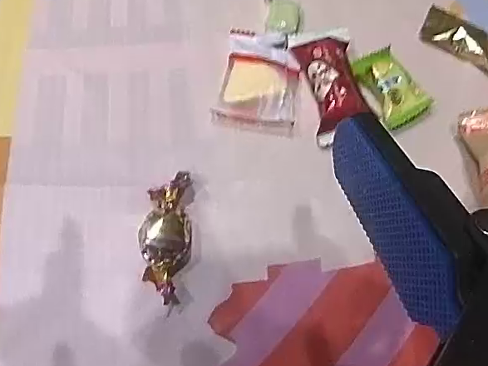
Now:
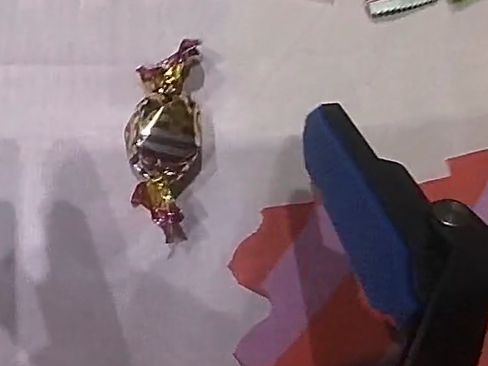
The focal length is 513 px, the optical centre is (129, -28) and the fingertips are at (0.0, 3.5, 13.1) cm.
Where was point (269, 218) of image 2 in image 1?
[237, 290]
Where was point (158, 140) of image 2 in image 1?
[159, 239]
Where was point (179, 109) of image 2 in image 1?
[174, 219]
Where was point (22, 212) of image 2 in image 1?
[64, 287]
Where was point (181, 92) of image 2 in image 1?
[177, 207]
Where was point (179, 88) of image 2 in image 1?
[175, 204]
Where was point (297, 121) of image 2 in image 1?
[263, 225]
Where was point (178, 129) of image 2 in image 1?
[173, 232]
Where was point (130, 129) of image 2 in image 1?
[141, 231]
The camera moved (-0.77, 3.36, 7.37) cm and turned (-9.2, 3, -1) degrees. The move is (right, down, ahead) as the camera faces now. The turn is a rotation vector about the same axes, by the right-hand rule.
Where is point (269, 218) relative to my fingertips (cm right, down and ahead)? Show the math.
Same point in image 1: (237, 290)
Lens distortion: too large to triangulate
Depth ≈ 13.7 cm
Right of the camera ≈ 4.2 cm
Down from the camera ≈ 7.4 cm
From the fingertips = (right, down, depth) − fingertips = (4.2, 7.4, 13.7) − (0.0, 3.5, 13.1) = (4.2, 3.9, 0.6) cm
Would closing now pinch that exact spot? no
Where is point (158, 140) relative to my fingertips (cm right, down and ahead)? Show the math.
Same point in image 1: (159, 239)
Lens distortion: too large to triangulate
Depth ≈ 13.8 cm
Right of the camera ≈ 0.8 cm
Down from the camera ≈ 4.7 cm
From the fingertips = (right, down, depth) − fingertips = (0.8, 4.7, 13.8) − (0.0, 3.5, 13.1) = (0.8, 1.2, 0.7) cm
Would closing now pinch that exact spot? maybe
